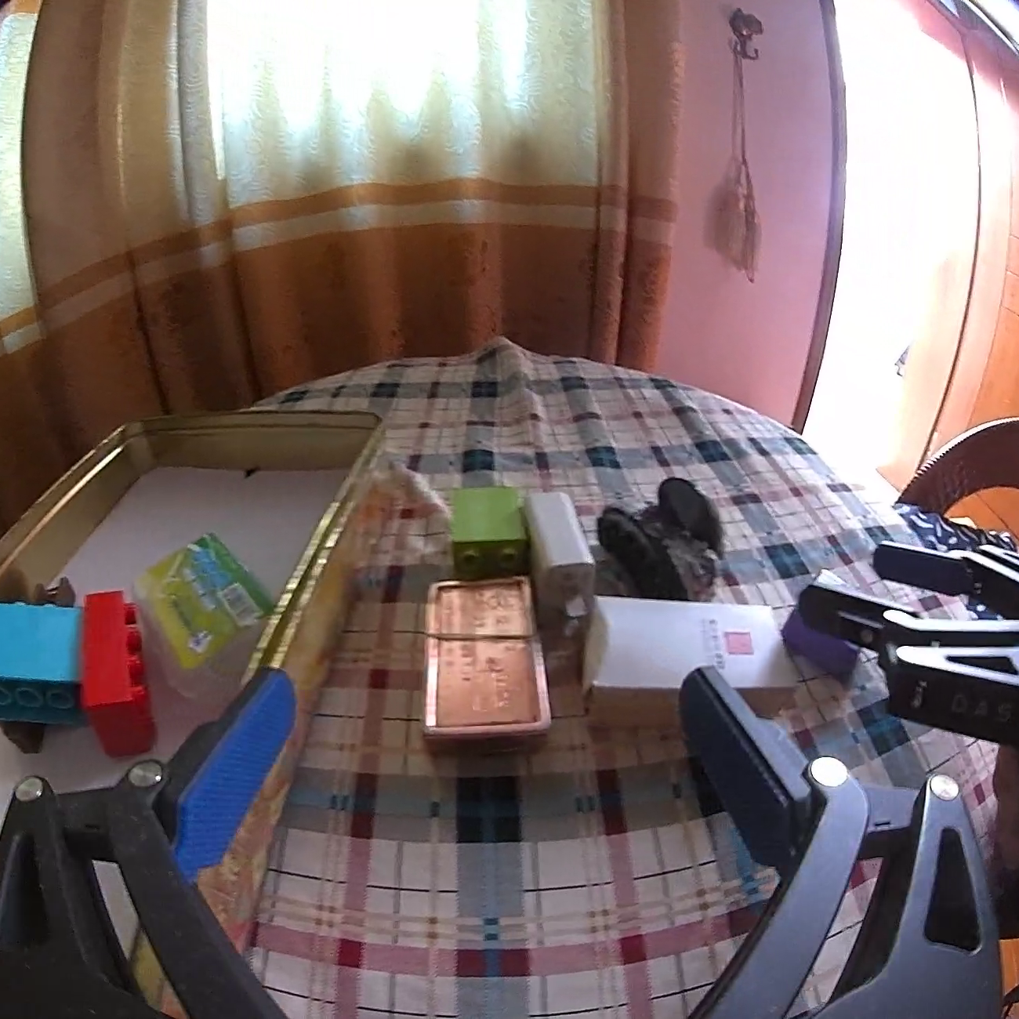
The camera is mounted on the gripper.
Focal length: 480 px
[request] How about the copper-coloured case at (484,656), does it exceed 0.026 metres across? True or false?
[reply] True
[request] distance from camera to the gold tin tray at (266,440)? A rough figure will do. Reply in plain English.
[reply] Maybe 0.27 metres.
